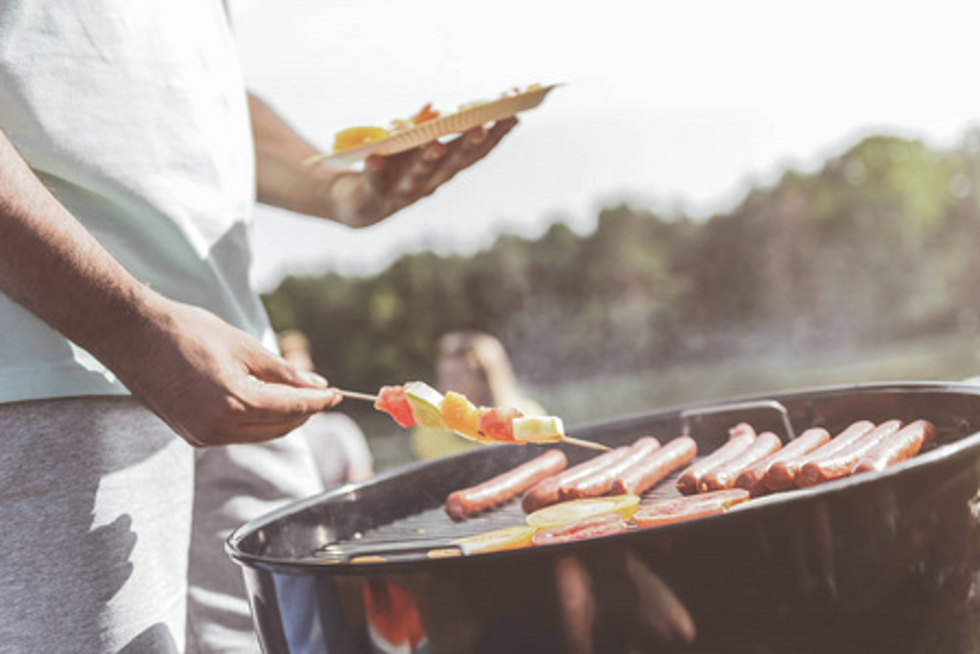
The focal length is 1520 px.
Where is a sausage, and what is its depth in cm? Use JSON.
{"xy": [505, 485], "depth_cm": 108.7}
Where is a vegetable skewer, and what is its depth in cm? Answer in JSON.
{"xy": [472, 432], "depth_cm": 99.4}
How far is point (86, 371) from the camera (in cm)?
92.9
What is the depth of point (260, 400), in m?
0.870
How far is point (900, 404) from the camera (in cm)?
109.6
